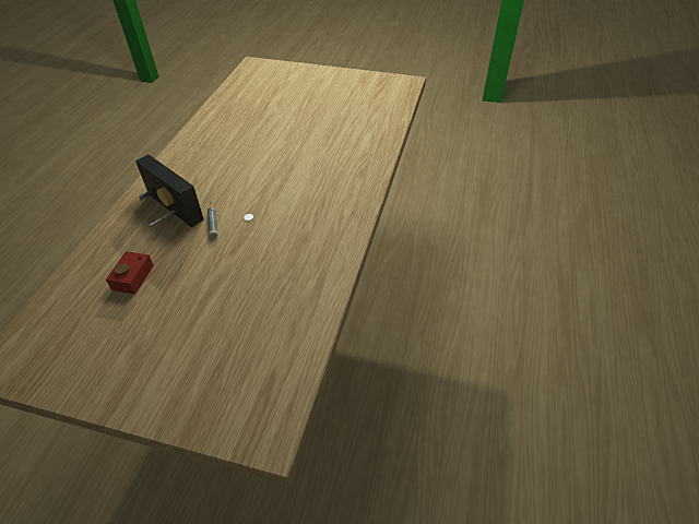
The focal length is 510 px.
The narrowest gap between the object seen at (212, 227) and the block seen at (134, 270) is 12 cm.
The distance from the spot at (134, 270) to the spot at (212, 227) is 18 cm.
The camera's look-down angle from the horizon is 47°.
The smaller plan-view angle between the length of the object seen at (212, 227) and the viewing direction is 13°.
